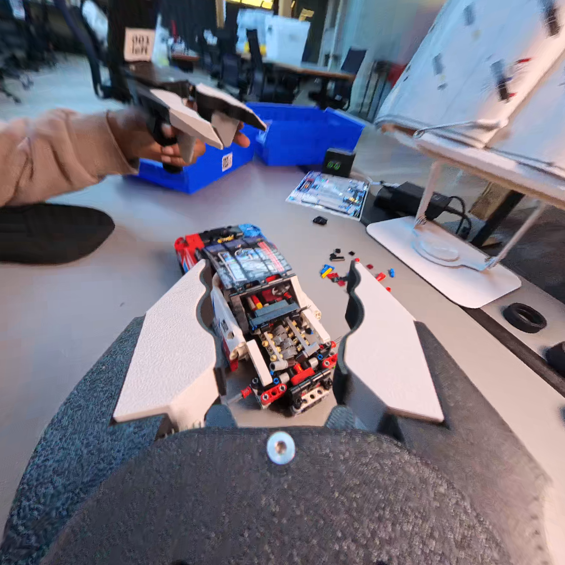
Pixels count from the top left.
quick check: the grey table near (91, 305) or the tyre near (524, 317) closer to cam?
The grey table
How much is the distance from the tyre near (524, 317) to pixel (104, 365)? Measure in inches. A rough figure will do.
18 inches
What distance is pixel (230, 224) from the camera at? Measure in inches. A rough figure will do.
17 inches
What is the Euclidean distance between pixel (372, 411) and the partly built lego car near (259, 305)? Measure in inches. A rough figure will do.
7 inches
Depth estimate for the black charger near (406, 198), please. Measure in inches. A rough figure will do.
19 inches
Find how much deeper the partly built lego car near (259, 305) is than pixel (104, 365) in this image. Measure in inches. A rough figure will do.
6 inches
